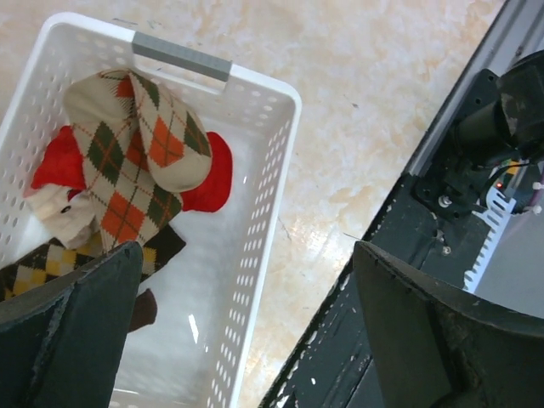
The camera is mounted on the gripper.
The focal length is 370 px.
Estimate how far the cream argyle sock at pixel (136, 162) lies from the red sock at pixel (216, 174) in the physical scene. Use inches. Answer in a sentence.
Between the red sock at pixel (216, 174) and the cream argyle sock at pixel (136, 162), the distance is 2.9 inches.
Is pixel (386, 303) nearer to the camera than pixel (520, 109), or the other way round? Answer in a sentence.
In the depth comparison of pixel (520, 109) and pixel (386, 303), the closer one is pixel (386, 303).
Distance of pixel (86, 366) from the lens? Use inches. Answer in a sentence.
Relative to the camera, pixel (86, 366) sits at a depth of 3.7 inches.
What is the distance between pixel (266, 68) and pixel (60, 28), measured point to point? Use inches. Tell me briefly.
Straight-line distance, pixel (266, 68) to pixel (60, 28): 8.0 inches.
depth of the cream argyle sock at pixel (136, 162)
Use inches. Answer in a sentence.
In this image, the depth of the cream argyle sock at pixel (136, 162) is roughly 12.7 inches.
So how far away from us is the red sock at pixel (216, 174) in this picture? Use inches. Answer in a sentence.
The estimated depth of the red sock at pixel (216, 174) from the camera is 13.8 inches.
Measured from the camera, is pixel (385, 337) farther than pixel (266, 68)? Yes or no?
no
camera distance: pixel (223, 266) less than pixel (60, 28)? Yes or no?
no
